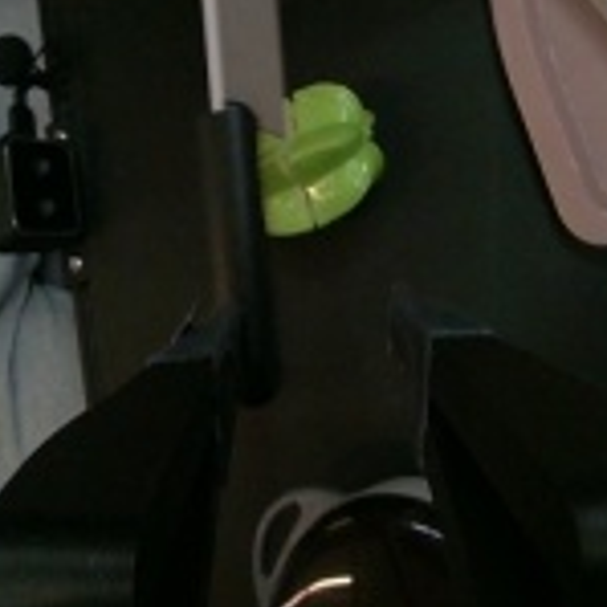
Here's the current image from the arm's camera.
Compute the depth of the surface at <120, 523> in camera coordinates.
About 73mm
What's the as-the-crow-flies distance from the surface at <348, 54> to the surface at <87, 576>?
About 265mm
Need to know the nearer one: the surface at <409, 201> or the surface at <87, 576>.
The surface at <87, 576>
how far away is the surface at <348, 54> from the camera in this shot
About 306mm
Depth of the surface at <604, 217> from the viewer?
About 259mm
